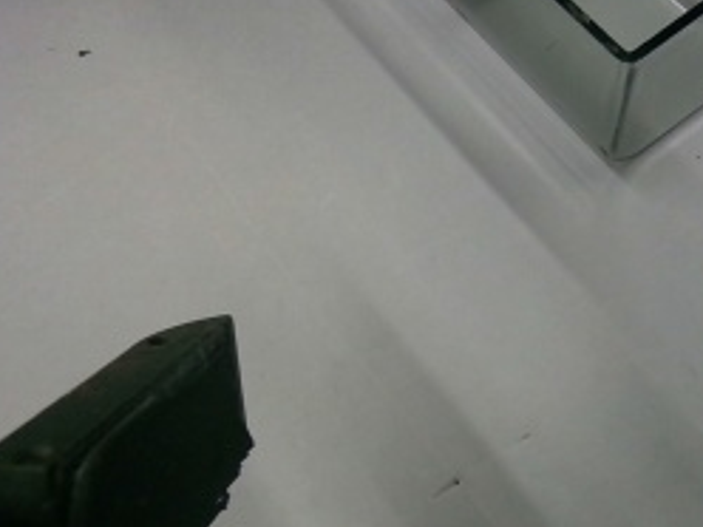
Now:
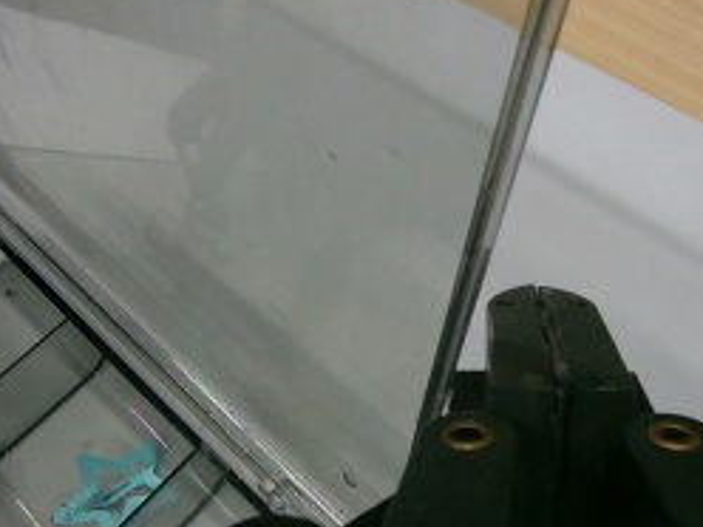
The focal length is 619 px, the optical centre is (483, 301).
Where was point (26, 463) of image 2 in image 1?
out of view
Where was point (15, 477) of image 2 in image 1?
out of view
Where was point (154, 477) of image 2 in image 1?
out of view
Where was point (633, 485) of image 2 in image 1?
on the gripper
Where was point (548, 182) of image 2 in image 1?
out of view
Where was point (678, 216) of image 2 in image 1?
out of view
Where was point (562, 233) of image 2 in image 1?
out of view
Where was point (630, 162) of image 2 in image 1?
out of view
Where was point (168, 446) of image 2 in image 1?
out of view
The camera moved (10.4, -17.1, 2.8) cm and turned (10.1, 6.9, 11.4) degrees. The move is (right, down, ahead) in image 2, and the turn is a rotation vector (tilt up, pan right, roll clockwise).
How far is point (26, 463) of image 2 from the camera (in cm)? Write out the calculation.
Same point in image 1: out of view, so can't triangulate
Depth ≈ 18.0 cm
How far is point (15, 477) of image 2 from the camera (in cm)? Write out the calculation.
Same point in image 1: out of view, so can't triangulate
Depth ≈ 17.8 cm
